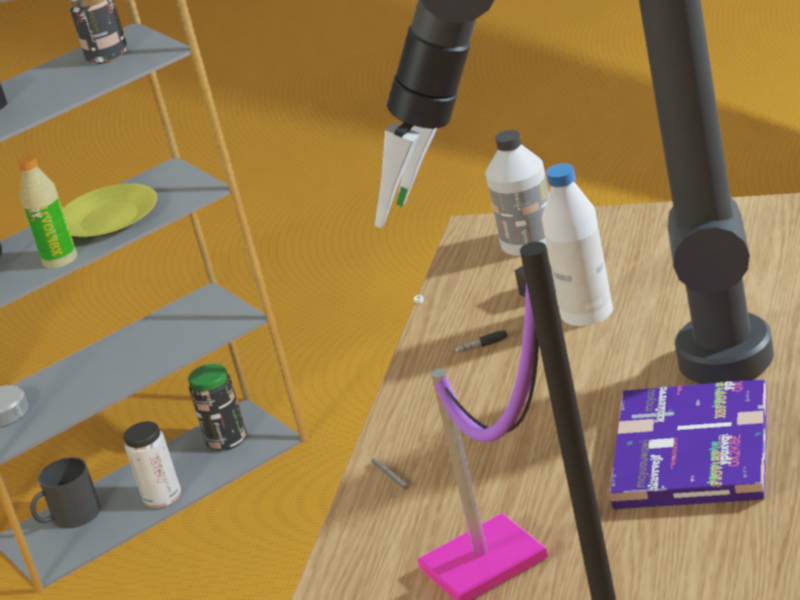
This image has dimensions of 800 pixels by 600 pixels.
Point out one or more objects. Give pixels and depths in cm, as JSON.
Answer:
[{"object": "box", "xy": [690, 445], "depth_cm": 206.6}, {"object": "plug", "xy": [485, 340], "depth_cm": 233.7}]

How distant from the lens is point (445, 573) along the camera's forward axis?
1982 mm

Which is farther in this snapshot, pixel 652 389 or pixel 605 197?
pixel 605 197

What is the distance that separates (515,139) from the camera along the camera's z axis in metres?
2.447

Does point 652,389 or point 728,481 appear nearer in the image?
point 728,481

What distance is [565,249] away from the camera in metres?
2.289

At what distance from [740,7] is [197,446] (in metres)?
1.953

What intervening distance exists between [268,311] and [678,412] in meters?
1.621

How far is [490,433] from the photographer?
5.994 feet

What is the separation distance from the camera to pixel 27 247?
11.499 feet

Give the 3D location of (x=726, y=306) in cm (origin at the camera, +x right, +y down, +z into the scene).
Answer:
(34.0, 0.7, 215.0)

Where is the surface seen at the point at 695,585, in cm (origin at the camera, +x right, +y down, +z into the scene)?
(27.4, 26.5, 191.5)

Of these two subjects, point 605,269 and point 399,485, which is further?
point 605,269

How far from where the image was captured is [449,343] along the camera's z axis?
7.761ft

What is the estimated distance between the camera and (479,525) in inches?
77.86

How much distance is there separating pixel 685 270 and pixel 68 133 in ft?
10.917

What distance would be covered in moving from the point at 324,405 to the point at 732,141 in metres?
1.158

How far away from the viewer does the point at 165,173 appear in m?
3.641
